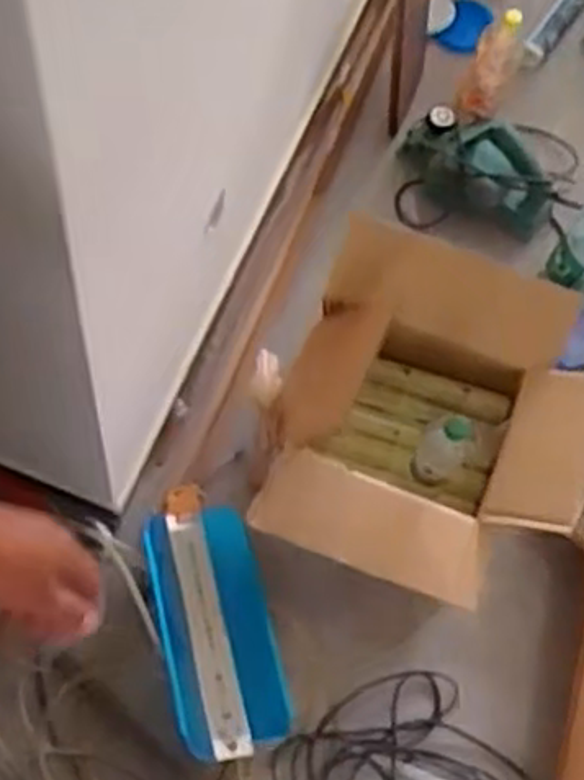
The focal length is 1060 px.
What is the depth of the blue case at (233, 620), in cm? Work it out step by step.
Opposite edges: (198, 511), (248, 756)
Real size ≈ 37.4 cm
Apparent size = sqrt((248 - 198)^2 + (756 - 511)^2) = 250 px
Depth = focal length * real size / apparent size = 1060 * 37.4 / 250 = 158.6 cm
